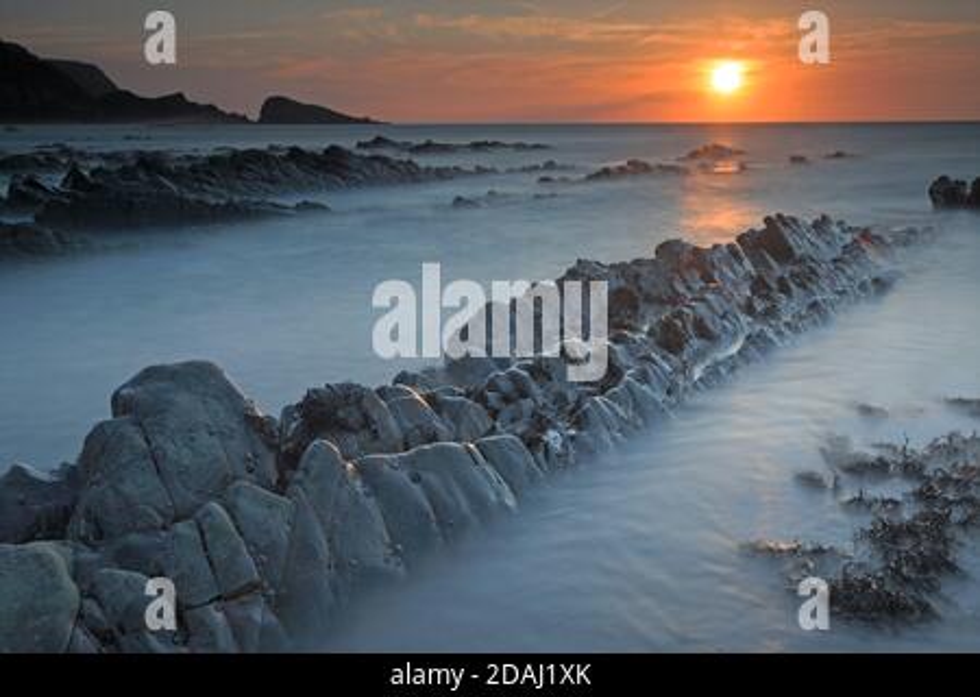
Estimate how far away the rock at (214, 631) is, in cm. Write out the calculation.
Edge pixels: (184, 612), (238, 651)
Real size ≈ 41.4 cm
Apparent size = √((238 − 184)² + (651 − 612)²) = 67 px
Focal length ≈ 910 px
Distance from the camera = focal length × real size / apparent size = 910 × 41.4 / 67 = 562.3 cm
